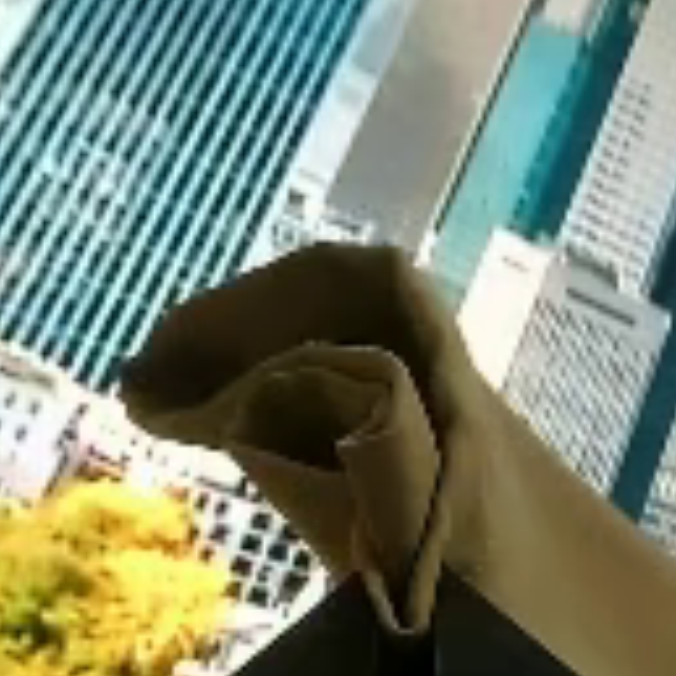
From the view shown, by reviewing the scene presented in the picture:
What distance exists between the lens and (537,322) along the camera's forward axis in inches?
14.44

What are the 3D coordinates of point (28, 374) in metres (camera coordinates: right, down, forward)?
(-0.079, 0.009, 0.325)

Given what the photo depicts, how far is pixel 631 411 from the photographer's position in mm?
369

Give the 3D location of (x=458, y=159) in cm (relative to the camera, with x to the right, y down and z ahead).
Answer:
(3.5, -5.2, 37.2)

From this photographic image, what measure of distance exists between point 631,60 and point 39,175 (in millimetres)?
187

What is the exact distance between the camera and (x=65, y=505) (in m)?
0.321

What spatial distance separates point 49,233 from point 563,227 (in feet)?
0.489

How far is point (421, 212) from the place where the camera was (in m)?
0.365

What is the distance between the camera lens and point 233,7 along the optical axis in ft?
1.195

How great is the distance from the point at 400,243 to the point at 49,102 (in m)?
0.104

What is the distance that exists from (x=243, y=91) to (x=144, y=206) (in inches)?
1.79

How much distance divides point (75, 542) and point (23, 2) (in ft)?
0.482

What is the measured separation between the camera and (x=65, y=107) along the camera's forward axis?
34.4 cm

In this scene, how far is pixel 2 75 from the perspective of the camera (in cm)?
34.1

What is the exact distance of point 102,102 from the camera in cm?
34.7

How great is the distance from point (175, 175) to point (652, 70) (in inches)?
6.22

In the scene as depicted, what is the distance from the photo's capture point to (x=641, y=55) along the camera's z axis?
40.0 centimetres

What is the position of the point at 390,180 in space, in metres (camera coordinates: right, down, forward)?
(0.015, -0.045, 0.365)
